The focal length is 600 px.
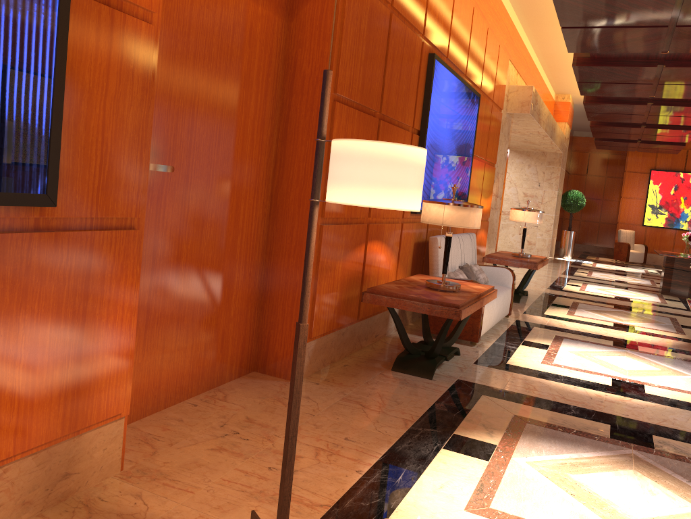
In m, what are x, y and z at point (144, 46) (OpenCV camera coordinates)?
(-0.77, -0.72, 2.29)

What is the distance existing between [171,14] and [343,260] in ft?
6.62

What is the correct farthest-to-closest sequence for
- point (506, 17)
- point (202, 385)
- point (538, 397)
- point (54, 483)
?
point (506, 17) > point (538, 397) > point (202, 385) > point (54, 483)

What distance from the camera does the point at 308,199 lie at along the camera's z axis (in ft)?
12.6

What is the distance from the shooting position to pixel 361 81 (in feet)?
13.6

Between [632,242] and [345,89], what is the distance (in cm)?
1657

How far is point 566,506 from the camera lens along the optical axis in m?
2.64

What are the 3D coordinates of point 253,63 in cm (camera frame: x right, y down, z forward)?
(-55, -103, 359)

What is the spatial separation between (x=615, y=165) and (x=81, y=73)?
21.2m

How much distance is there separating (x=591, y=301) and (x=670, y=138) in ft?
23.4

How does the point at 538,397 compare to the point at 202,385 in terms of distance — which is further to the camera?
the point at 538,397

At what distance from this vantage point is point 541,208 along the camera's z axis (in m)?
15.0

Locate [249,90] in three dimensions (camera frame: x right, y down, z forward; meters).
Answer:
(-0.58, -0.87, 3.59)

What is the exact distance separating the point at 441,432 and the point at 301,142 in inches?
76.9

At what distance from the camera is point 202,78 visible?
3187 millimetres

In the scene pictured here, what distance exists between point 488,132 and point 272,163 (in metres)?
4.90

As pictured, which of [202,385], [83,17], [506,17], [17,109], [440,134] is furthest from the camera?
[506,17]

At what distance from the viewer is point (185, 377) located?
3.39 metres

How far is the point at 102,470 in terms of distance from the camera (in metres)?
2.44

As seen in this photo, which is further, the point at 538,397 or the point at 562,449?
the point at 538,397

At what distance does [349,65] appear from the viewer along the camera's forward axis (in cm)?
395

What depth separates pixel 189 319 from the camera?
11.0 ft

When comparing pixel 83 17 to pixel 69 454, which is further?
pixel 69 454
